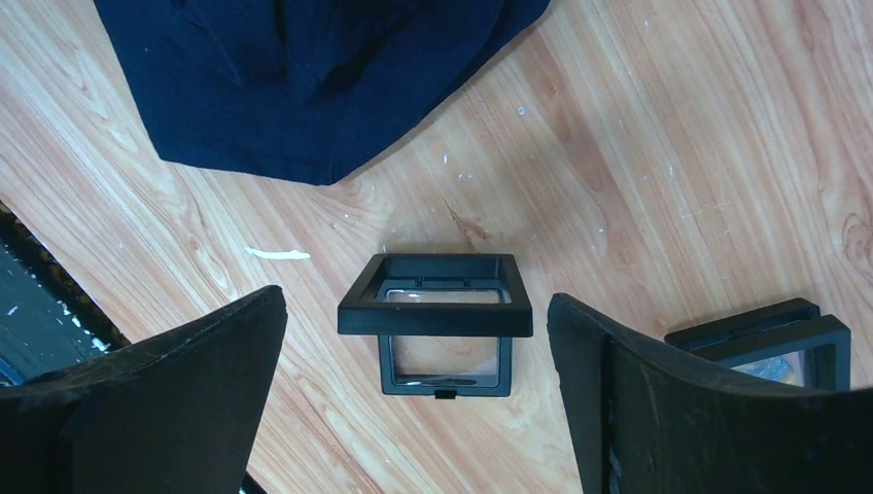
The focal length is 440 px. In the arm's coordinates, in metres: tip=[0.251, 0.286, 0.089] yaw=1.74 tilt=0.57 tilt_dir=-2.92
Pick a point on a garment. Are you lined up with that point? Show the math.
Garment: at (283, 86)
Spot straight below the gripper: (427, 236)
Error right in the image ≈ -0.061 m
Error up in the image ≈ 0.070 m
Image right, in the arm's axes = (cos(yaw), sin(yaw)) = (cos(1.74), sin(1.74)) = (-0.168, 0.986)
Image up, in the arm's axes = (-sin(yaw), cos(yaw)) = (-0.986, -0.168)
Move = error right × image right + error up × image up = -0.061 × (-0.168, 0.986) + 0.070 × (-0.986, -0.168) = (-0.059, -0.072) m
New position = tip + move = (0.251, 0.286) + (-0.059, -0.072) = (0.192, 0.214) m
Length of the move = √((-0.059)² + (-0.072)²) = 0.093 m
Lined up (within 0.02 m)? 0.093 ≥ 0.02, so no
